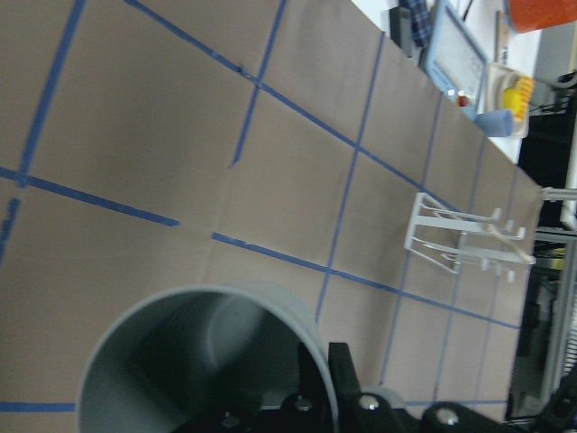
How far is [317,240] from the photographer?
777mm

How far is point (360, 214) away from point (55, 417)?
608 mm

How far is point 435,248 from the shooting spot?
987 millimetres

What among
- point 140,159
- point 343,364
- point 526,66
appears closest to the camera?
point 343,364

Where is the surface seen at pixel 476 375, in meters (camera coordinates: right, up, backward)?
(0.581, -0.494, -1.308)

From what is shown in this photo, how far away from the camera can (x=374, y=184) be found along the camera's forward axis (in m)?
0.881

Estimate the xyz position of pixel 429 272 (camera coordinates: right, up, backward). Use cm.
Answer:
(35.1, -13.9, -106.0)

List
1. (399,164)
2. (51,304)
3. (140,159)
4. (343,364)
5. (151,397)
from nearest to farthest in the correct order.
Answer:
(343,364) → (151,397) → (51,304) → (140,159) → (399,164)

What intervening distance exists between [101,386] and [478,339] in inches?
53.40

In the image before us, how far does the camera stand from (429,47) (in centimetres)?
97.7

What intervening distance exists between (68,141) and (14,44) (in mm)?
107

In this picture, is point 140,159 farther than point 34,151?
Yes

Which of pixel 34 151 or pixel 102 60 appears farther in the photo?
pixel 102 60

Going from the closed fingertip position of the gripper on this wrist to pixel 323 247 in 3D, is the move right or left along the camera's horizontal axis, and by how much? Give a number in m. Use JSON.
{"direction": "right", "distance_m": 0.048}

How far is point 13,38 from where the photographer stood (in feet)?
1.401

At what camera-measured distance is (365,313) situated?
899 mm

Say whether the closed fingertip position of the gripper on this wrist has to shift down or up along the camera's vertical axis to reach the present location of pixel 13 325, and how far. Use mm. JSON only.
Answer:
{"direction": "down", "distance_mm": 59}

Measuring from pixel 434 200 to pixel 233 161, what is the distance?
550mm

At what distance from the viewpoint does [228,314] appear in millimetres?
217

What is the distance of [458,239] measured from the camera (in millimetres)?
1101

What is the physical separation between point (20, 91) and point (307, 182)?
1.463 ft

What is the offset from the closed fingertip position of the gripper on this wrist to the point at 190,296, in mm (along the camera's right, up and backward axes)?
(-55, 25, -15)

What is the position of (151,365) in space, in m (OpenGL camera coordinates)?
(-0.059, -0.062, -0.176)

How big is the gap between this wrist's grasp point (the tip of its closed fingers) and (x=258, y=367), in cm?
6.7

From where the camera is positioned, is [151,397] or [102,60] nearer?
[151,397]

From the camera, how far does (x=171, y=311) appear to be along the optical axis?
0.176 meters

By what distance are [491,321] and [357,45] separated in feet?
3.301
